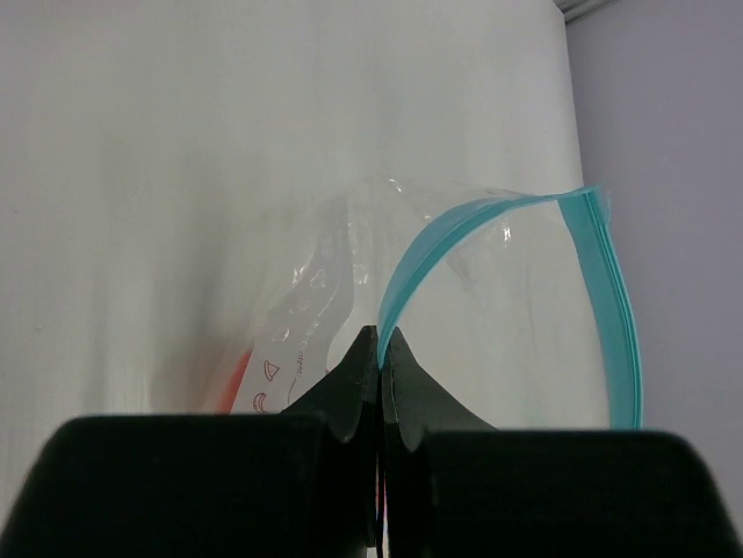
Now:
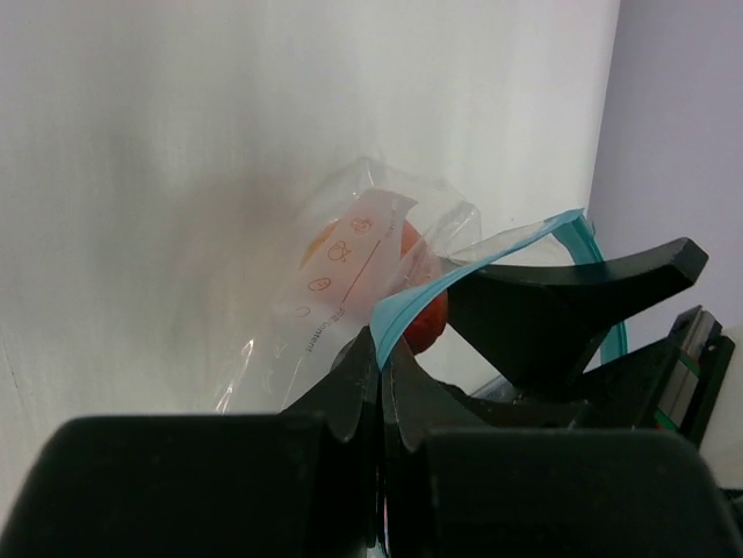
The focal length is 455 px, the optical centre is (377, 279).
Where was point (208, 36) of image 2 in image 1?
[289, 196]
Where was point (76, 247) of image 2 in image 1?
[211, 320]
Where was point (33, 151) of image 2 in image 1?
[195, 260]
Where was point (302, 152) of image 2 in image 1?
[349, 266]
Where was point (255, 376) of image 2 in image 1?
hidden
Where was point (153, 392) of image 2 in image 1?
hidden
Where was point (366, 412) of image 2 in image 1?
on the gripper
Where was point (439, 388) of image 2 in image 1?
on the gripper
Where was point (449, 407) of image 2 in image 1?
on the gripper
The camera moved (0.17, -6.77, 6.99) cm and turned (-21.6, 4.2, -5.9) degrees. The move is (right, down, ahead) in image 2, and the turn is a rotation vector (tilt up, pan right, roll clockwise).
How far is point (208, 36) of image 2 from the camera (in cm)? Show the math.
Match in image 1: (289, 196)
Lens distortion: small
Without the rotation = (289, 196) rotated by (21.6, -4.2, 5.9) degrees = (257, -21)
Disparity in y = -21 − 36 = -57 px
Pixels from centre = -21 − 279 = -300 px
Depth = (focal length × move down − pixels from centre × move ahead) / disparity = (455 × (-6.77) − (-300) × 6.99) / (-57) = (-3080.35 − (-2097)) / (-57) = -983.35 / (-57) = 17.3 cm
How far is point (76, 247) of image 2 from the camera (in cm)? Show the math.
Match in image 1: (211, 320)
Lens distortion: small
Without the rotation = (211, 320) rotated by (21.6, -4.2, 5.9) degrees = (169, 122)
Disparity in y = 122 − 247 = -125 px
Pixels from centre = 122 − 279 = -157 px
Depth = (focal length × move down − pixels from centre × move ahead) / disparity = (455 × (-6.77) − (-157) × 6.99) / (-125) = (-3080.35 − (-1097.43)) / (-125) = -1982.92 / (-125) = 15.9 cm
